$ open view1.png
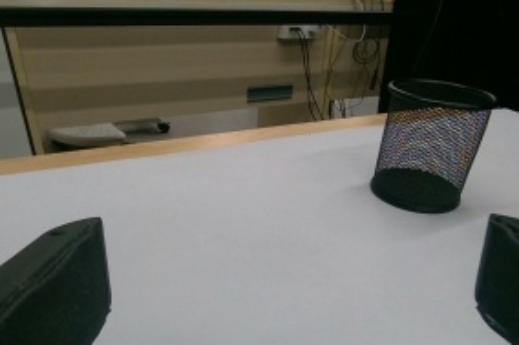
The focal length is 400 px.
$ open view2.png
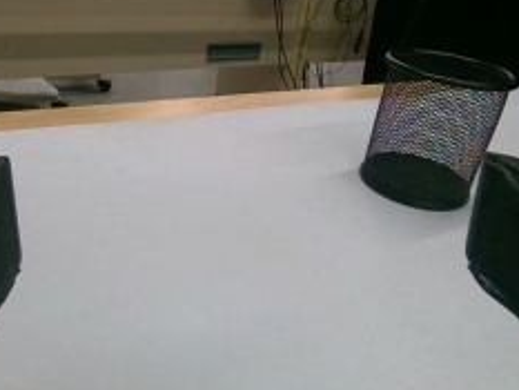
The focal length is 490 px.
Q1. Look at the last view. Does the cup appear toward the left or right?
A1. right

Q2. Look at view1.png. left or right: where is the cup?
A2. right

